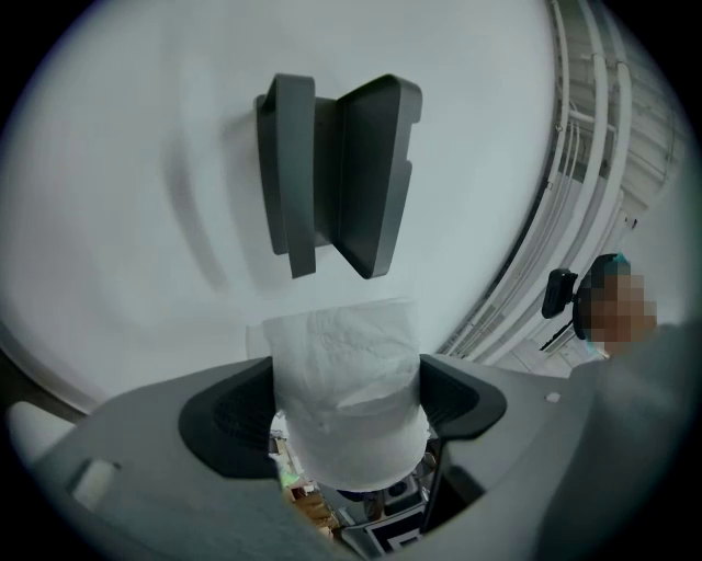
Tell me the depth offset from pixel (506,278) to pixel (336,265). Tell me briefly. Approximately -0.795 m.
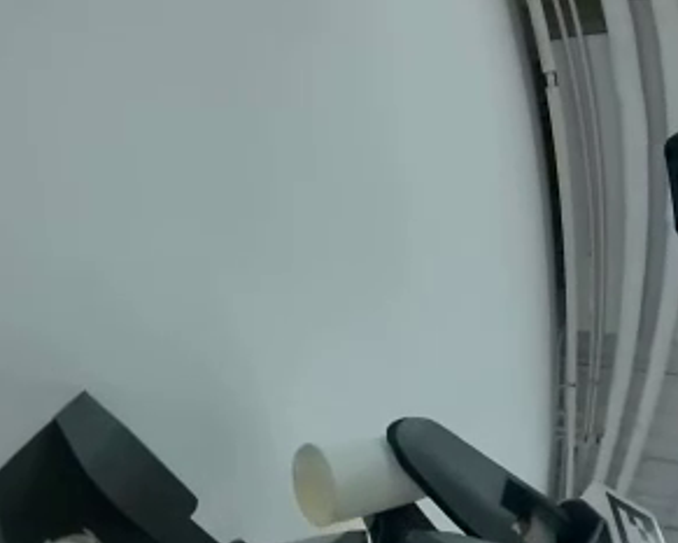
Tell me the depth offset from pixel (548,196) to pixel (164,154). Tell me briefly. Approximately -1.132 m.
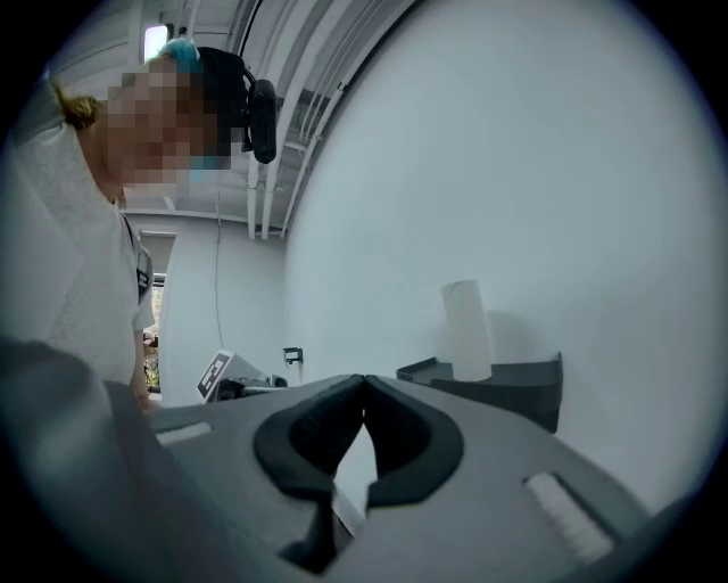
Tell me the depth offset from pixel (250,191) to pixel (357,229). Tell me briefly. Approximately -0.909 m.
